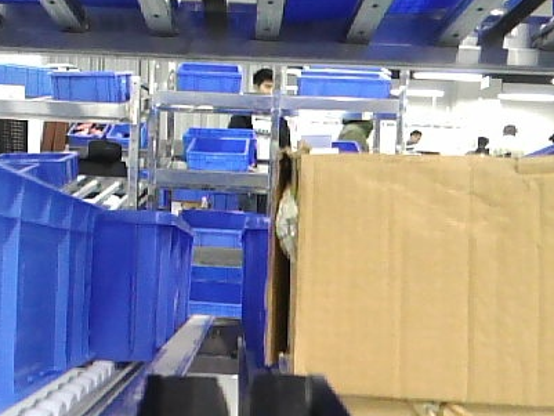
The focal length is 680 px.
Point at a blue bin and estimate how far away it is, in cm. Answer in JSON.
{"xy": [141, 246], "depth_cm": 75.5}
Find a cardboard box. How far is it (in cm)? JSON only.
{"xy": [498, 288], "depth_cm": 42.2}
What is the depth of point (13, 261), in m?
0.45
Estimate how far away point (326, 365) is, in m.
0.43
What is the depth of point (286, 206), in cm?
44.6
